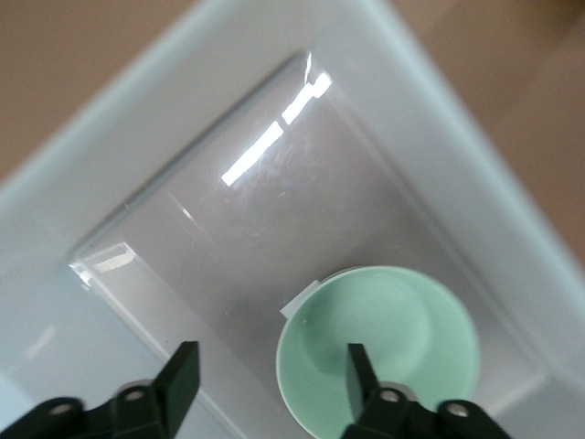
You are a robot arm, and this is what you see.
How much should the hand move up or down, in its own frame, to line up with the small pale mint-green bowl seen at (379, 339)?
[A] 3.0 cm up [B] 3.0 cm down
B
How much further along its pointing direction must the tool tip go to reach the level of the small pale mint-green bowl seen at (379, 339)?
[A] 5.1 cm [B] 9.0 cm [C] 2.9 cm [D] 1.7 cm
B
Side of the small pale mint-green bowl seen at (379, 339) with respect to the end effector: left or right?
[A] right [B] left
A
